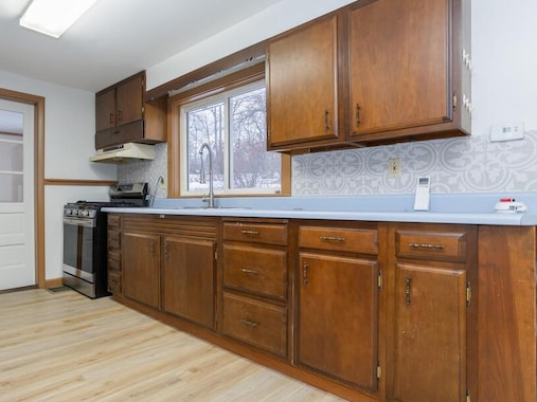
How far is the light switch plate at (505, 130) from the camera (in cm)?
172.0
